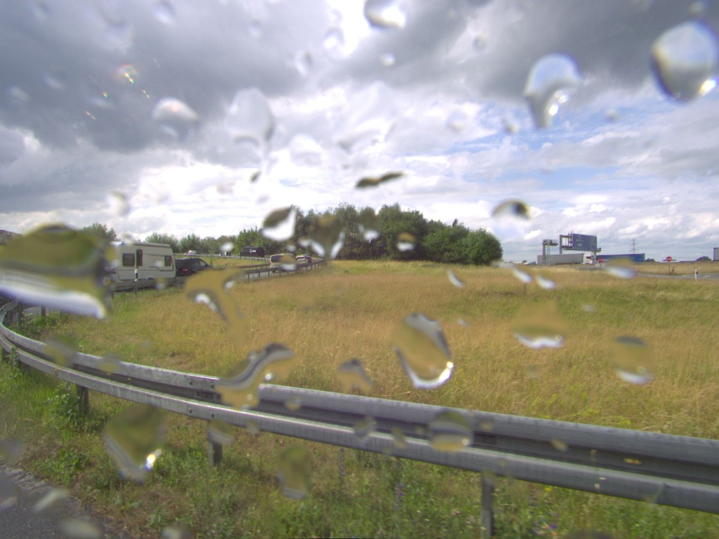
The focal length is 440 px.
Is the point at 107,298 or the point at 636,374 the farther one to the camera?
the point at 107,298

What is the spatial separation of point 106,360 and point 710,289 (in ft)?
107

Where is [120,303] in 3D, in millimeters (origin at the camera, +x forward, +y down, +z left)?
(15317, 1183, 8598)

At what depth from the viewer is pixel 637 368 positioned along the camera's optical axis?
27.9 feet

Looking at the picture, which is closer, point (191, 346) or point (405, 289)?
point (191, 346)

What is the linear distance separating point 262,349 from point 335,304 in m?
13.8

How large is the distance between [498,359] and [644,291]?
22384 mm

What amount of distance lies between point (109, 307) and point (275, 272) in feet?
77.5

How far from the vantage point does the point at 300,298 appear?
2246 centimetres

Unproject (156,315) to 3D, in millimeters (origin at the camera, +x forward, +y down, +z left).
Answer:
(12924, 1321, 6128)

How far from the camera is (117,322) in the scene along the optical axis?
12.2 metres

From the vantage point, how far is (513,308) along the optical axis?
22402 millimetres

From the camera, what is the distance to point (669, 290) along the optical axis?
27859 millimetres

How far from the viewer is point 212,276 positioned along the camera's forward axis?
27.7 meters

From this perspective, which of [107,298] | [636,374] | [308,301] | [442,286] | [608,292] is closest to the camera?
[636,374]

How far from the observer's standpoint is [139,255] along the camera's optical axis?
81.0 feet

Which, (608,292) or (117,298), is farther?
(608,292)

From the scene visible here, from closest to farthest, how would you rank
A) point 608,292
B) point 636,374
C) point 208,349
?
point 636,374 < point 208,349 < point 608,292

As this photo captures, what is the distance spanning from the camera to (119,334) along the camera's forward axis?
10.5 m

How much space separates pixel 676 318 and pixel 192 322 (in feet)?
62.8

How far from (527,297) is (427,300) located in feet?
18.9

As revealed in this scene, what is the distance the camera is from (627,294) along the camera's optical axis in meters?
25.3

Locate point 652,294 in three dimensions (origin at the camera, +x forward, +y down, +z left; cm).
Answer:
(2530, 135, -1603)
